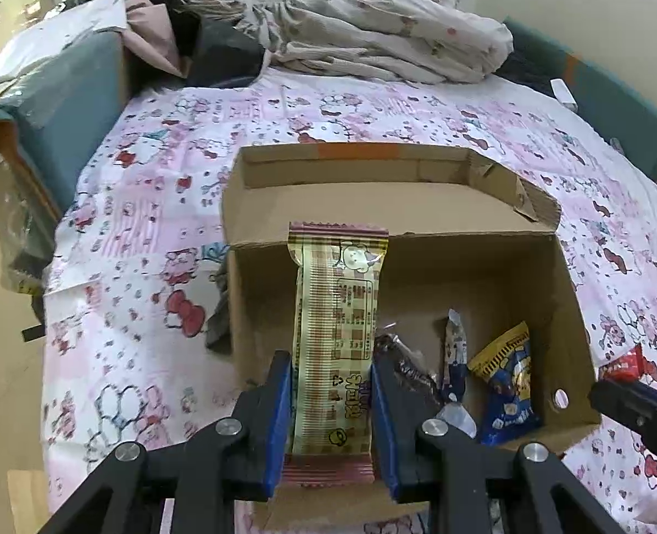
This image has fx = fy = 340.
Operator: I'd like the distance from the camera to the long cream checked snack bar located at (336, 331). (Unit: centimeters) Format: JSON
Robot: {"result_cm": 11.3}
Operator: Calculate the distance from the long cream checked snack bar located at (336, 331) to pixel (206, 122). (Unit: centimeters) Format: JSON
Robot: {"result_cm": 60.3}
Operator: Which one is closer to the lens, pixel (206, 122) or the pink cartoon-print sheet located at (151, 276), in this image? Format: JSON
Robot: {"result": "pink cartoon-print sheet located at (151, 276)"}
Operator: Which is closer to the camera if you compare the open cardboard box located at (428, 277) and pixel (326, 147)? Format: JSON
Robot: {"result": "open cardboard box located at (428, 277)"}
Operator: From where this photo was taken, how far away is pixel (277, 215), in centimeters? Format: JSON
Robot: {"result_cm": 27.2}
Operator: Can you see whether pixel (287, 477) or pixel (580, 366) is farther from the camera? Format: JSON
Robot: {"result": "pixel (580, 366)"}
Operator: Which is at less depth: pixel (219, 398) or pixel (150, 180)? Format: JSON
Robot: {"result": "pixel (219, 398)"}
Operator: Measure how far the pink cartoon-print sheet located at (151, 276) and pixel (150, 180) are from each other. (Unit: centimeters) Format: JSON
Robot: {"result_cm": 17.2}
